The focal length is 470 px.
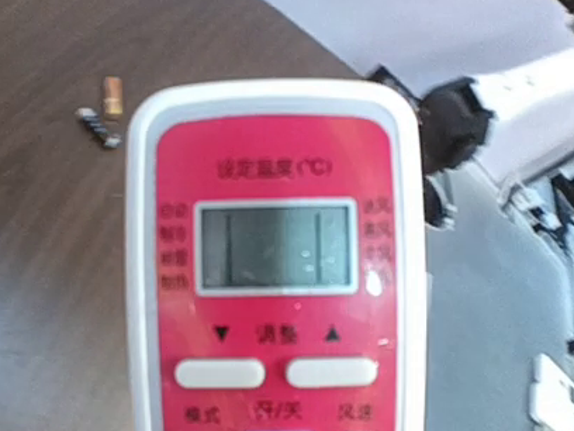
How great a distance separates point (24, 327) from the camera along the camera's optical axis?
26.7 centimetres

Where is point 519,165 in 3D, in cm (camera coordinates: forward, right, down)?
(76.4, 40.8, -9.5)

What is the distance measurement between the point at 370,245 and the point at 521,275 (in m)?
0.73

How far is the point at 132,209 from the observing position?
79 millimetres

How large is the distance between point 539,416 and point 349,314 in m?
0.61

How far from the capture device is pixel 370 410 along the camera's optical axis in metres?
0.07

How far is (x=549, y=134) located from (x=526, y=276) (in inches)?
9.50

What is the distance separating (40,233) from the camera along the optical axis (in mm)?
304

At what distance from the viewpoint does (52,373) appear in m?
0.26

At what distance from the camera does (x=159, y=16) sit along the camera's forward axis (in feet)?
1.61

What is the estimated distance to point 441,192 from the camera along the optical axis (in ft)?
2.13

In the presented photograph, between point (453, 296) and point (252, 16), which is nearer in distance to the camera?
point (453, 296)

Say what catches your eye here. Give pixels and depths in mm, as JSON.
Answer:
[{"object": "dark battery", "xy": [101, 127], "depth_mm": 368}, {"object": "orange battery", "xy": [111, 95], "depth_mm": 392}]

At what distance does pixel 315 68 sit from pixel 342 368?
597 mm

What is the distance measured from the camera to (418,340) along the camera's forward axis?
7.7 centimetres

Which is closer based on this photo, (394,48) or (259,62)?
(259,62)

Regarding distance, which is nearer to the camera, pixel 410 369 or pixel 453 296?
pixel 410 369

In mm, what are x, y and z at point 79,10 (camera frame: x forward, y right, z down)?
(428, -210, -216)
